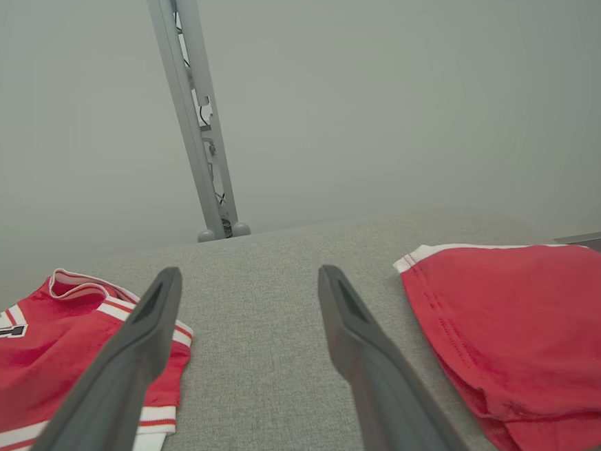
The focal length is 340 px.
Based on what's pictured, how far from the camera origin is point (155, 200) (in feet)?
2.19

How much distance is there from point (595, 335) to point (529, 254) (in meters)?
0.08

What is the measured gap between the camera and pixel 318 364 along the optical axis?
0.23 meters

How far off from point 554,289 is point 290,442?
0.20m

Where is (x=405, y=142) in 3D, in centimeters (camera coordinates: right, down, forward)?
(20.0, -16.1, 71.4)

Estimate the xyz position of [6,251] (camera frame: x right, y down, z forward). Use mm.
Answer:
(-634, 54, 640)

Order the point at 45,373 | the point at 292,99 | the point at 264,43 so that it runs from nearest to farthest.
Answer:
the point at 45,373 → the point at 264,43 → the point at 292,99

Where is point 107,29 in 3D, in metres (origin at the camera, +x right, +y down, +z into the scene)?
(-0.314, -0.321, 0.526)

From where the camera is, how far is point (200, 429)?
0.629ft

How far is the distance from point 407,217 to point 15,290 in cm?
48.2

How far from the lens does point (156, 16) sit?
1.757 ft

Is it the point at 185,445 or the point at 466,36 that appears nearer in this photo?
the point at 185,445

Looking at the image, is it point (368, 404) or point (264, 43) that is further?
point (264, 43)

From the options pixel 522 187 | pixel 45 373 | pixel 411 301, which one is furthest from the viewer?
pixel 522 187

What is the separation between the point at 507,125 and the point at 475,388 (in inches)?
26.92

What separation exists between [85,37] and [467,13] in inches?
25.01

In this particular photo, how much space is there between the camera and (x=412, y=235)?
401 millimetres

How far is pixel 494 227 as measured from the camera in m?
0.42

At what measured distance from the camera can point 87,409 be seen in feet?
0.18

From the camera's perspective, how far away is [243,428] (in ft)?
0.63

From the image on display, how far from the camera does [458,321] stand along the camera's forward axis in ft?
0.78

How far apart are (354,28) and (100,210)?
58.0 centimetres

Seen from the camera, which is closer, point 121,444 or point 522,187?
point 121,444
